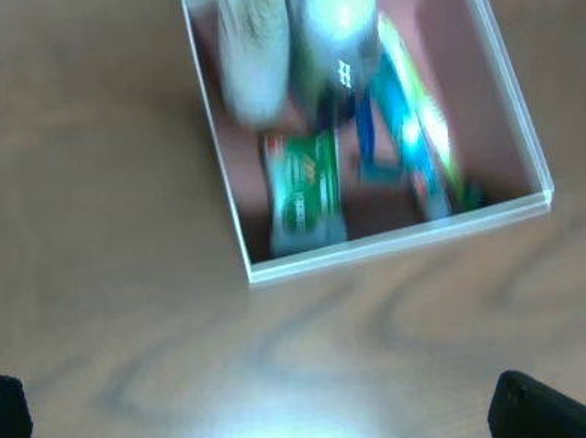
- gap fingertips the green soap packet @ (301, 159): 280mm
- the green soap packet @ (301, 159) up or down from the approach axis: down
